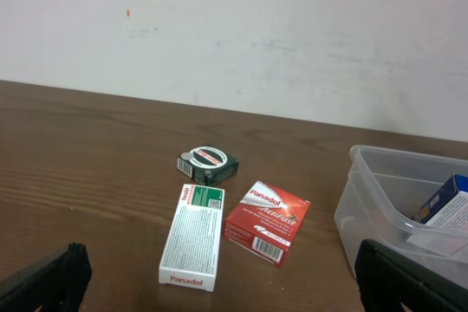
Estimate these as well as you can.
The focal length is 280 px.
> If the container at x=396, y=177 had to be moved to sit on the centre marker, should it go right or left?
Left
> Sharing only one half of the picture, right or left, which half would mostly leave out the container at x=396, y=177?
Left
